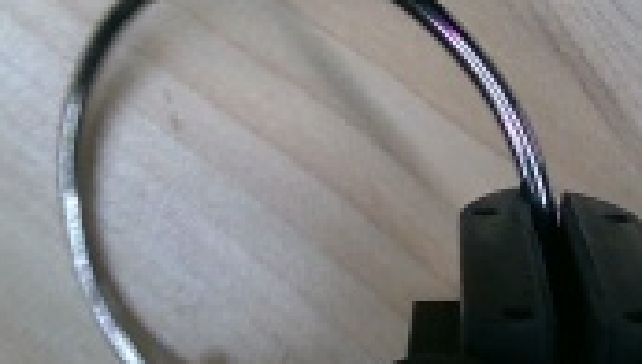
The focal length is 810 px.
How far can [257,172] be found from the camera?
14.8 centimetres

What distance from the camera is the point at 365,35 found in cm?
14.2

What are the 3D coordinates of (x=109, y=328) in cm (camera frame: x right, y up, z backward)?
(-3.8, -2.7, -15.5)

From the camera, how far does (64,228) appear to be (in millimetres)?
153

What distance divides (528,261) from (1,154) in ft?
0.33

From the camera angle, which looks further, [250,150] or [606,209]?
[250,150]

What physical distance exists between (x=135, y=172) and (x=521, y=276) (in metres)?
0.08

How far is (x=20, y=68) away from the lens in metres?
0.15

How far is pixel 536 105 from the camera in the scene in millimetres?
141

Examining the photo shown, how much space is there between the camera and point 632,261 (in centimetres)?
8.8

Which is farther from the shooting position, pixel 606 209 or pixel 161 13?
pixel 161 13

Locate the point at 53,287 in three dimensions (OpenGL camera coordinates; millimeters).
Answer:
(-47, -19, -155)

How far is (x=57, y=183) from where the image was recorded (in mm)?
152

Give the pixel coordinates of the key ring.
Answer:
[109, 98]

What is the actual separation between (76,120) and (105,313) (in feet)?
0.12

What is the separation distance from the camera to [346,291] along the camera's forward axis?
0.15 meters

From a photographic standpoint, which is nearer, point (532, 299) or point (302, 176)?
point (532, 299)

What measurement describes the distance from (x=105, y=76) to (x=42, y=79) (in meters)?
0.01
